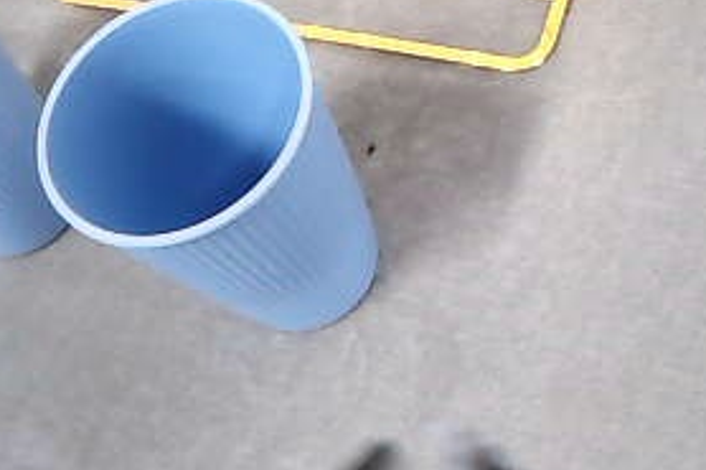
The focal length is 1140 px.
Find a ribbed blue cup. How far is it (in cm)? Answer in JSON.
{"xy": [191, 153], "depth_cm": 39.3}
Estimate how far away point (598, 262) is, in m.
0.390
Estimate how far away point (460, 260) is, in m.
0.404
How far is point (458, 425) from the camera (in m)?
0.379
